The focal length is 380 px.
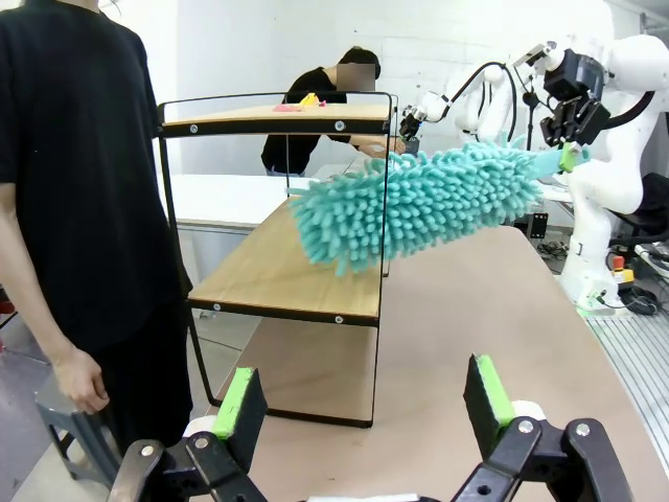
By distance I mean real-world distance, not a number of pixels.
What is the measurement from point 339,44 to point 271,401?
11.251 ft

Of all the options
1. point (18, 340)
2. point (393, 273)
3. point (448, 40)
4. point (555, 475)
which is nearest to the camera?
point (555, 475)

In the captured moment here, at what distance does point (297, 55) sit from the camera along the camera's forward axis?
3.110m

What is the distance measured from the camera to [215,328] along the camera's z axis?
2.005m

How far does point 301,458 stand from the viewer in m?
0.381

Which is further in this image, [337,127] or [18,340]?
[18,340]

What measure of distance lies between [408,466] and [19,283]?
54.8cm

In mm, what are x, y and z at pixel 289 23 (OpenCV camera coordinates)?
(-496, -2295, 2973)

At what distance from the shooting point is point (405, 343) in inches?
22.60

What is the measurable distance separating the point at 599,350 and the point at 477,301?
25.1 centimetres

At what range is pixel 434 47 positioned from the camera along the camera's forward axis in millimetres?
2999

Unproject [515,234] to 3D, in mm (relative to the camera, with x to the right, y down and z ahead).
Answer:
(511, -105, 1031)

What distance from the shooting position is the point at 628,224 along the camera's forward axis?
2254mm

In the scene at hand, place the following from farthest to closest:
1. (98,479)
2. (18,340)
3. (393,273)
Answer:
(18,340)
(98,479)
(393,273)

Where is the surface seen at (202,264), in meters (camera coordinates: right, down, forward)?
(-0.770, -0.036, 1.977)

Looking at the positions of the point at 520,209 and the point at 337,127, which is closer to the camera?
the point at 337,127

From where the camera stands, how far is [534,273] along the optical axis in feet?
2.624

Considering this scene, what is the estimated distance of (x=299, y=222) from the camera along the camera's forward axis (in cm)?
34.4

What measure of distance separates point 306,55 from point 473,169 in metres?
3.377

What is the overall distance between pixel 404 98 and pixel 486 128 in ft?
5.673

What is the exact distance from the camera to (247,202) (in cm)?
125.2

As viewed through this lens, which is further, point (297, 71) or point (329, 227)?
point (297, 71)

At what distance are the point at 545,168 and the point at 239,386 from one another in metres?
0.410
